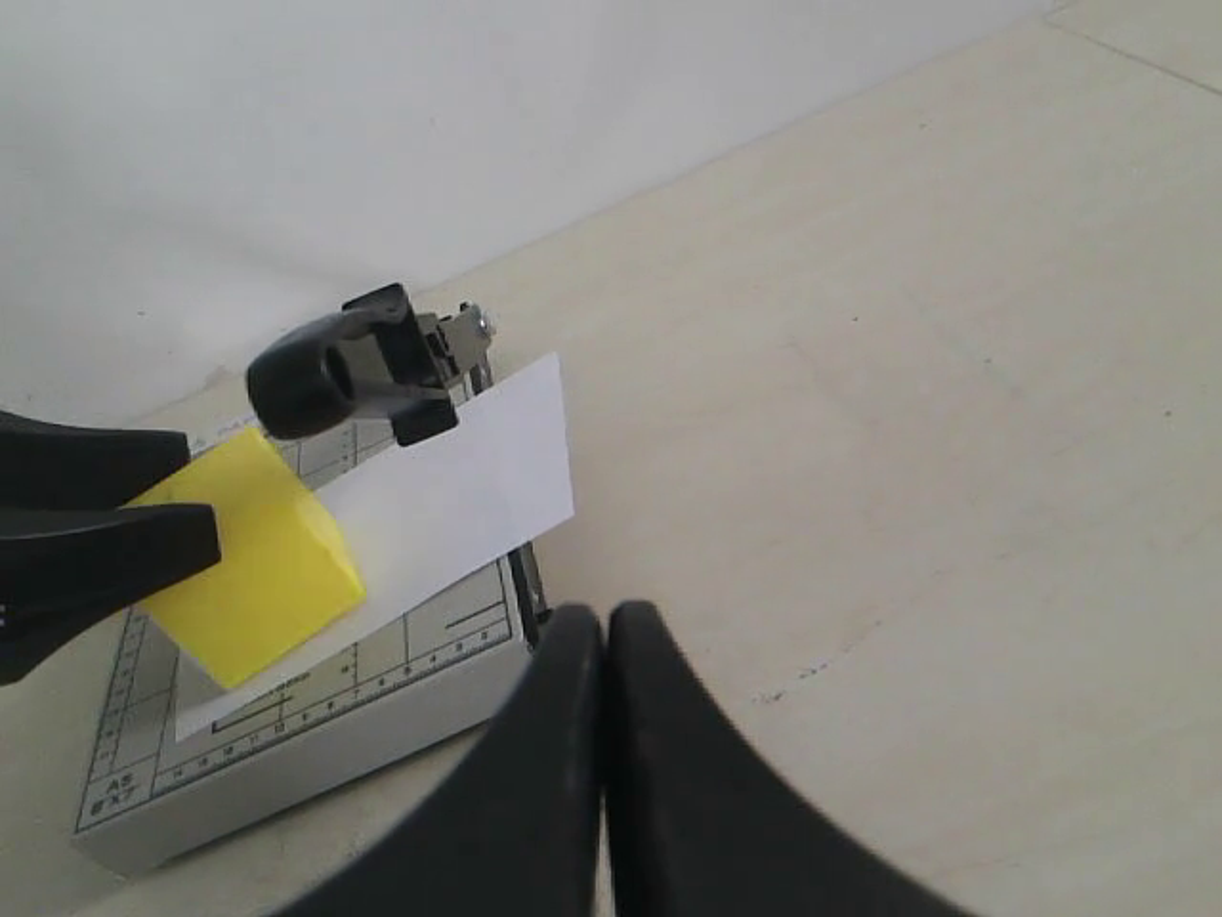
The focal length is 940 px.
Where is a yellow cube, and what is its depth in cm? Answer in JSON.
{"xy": [258, 554], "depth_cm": 33.3}
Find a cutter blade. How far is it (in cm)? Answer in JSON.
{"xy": [354, 373], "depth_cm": 20.7}
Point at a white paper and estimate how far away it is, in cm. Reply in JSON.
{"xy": [468, 480], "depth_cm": 40.1}
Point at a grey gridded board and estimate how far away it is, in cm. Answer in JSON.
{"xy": [327, 717], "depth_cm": 32.9}
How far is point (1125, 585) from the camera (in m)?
0.30
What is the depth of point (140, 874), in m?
0.35
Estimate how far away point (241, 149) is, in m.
0.56
